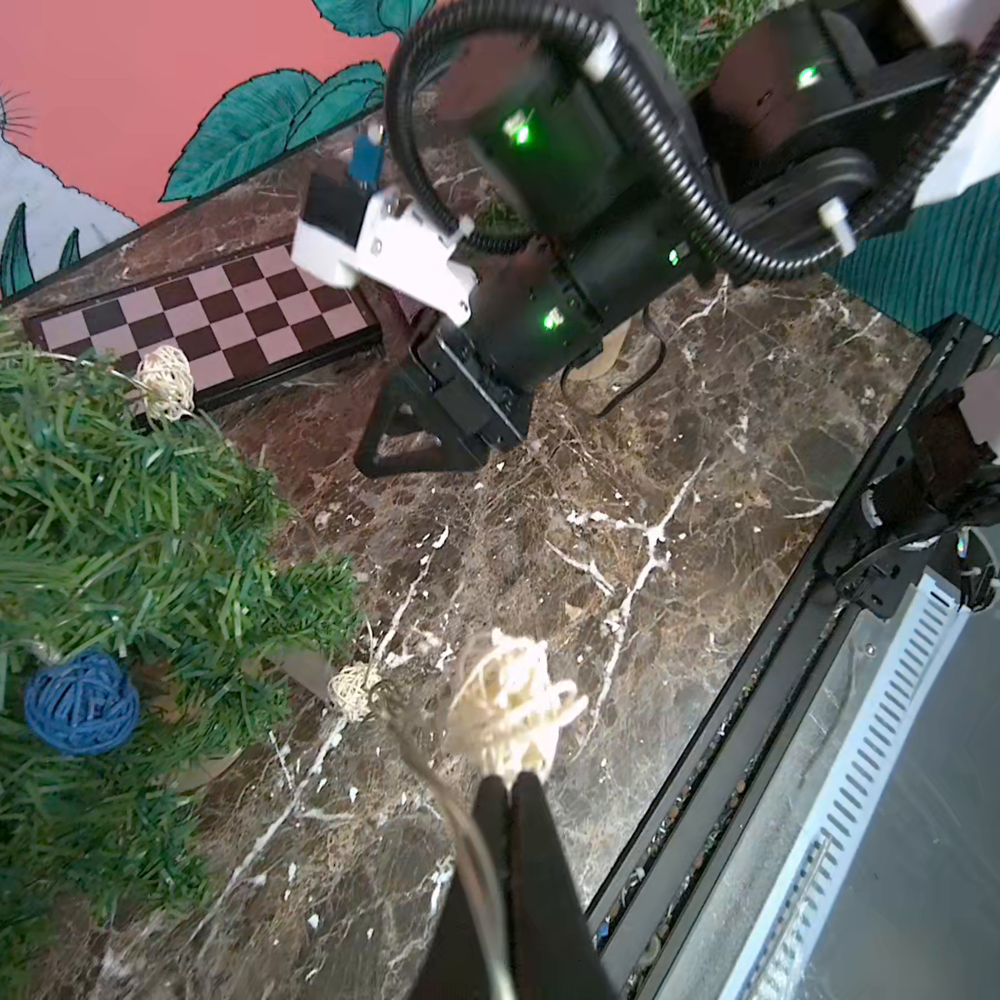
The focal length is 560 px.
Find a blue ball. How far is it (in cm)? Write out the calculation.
Position in the image: (82, 699)
Edge pixels: (65, 663), (99, 753)
Apparent size = sqrt((99 - 65)^2 + (753 - 663)^2) = 96 px
Actual size ≈ 2.7 cm
Distance = focal length * actual size / apparent size = 560 * 2.7 / 96 = 15.8 cm
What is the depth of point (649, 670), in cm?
45.1
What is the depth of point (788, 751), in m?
0.435
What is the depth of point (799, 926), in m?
0.384
